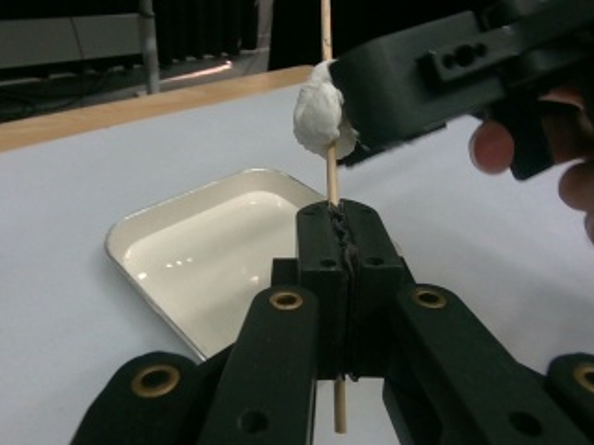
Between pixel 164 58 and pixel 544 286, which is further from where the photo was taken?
pixel 164 58

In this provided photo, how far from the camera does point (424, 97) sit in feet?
0.340

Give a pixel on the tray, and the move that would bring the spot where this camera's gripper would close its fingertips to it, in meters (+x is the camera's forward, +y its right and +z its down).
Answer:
(208, 251), offset (0.157, -0.068, 0.012)

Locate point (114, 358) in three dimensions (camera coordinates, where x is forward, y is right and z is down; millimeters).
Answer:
(203, -93, 69)

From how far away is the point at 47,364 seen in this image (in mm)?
197

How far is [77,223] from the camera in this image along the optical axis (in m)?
0.277

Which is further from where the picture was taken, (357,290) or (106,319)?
(106,319)

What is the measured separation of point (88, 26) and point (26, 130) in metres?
1.390

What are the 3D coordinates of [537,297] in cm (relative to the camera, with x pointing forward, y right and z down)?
(27.8, 16.6, 5.2)

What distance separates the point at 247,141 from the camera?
0.399 metres

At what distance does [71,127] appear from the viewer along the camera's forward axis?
42.0cm

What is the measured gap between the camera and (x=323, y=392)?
0.203m

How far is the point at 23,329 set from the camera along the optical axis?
0.688ft

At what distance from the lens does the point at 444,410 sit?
5.4cm

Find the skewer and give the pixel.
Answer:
[329, 175]

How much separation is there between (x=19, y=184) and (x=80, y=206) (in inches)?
2.25

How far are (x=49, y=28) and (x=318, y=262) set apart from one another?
69.88 inches

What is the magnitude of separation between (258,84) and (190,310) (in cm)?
40.6

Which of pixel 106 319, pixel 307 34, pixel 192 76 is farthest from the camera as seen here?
pixel 192 76
